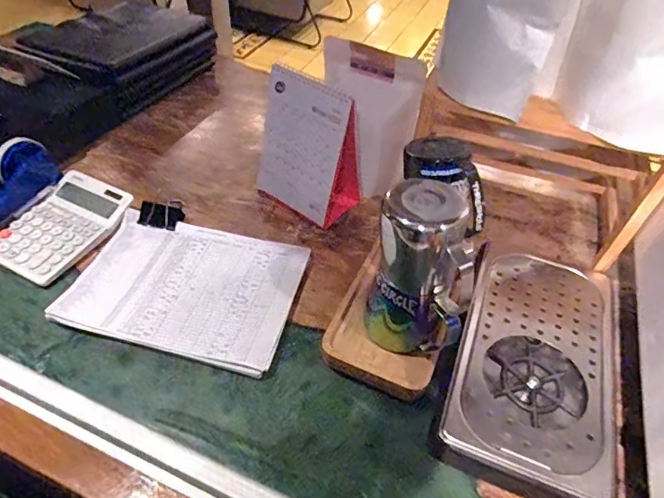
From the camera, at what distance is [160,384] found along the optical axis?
0.569 metres

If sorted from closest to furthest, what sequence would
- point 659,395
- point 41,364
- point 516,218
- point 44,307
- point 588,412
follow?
point 659,395
point 588,412
point 41,364
point 44,307
point 516,218

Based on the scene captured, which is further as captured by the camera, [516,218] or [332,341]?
[516,218]

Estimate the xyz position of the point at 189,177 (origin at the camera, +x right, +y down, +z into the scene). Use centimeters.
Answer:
(-25.7, -12.8, 84.7)

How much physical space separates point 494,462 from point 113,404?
1.420 feet

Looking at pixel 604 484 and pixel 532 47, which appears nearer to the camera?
pixel 604 484

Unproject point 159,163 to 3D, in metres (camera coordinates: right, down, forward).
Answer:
(-0.317, -0.157, 0.862)

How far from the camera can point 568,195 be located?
32.84 inches

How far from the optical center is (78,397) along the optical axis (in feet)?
1.793

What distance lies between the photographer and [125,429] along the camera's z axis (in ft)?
1.737

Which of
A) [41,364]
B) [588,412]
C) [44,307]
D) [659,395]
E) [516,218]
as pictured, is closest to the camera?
[659,395]

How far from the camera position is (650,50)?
496mm

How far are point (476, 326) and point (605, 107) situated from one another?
0.987ft

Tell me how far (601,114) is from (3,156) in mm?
804

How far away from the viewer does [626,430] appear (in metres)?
0.541

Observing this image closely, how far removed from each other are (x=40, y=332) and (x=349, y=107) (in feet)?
1.658

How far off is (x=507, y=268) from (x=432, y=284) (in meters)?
0.210

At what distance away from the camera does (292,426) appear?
53.7 cm

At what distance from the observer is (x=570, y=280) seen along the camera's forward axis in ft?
2.125

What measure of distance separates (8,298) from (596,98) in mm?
807

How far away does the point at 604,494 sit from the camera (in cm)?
46.1

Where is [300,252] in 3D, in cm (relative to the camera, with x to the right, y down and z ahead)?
(-4.6, 0.5, 69.3)

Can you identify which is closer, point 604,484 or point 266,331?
point 604,484
